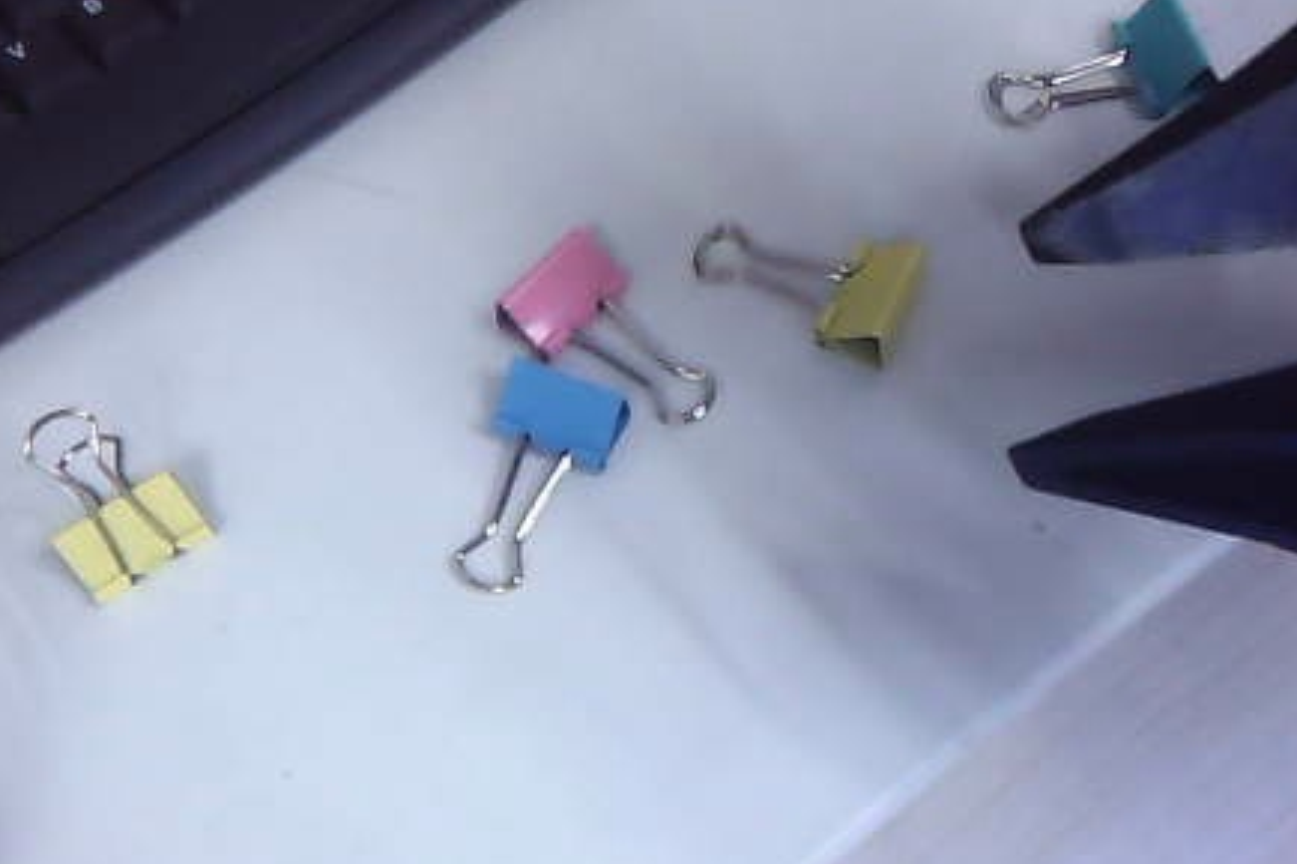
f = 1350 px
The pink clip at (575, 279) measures 1.6 centimetres across.
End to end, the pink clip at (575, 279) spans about 2.6 centimetres.
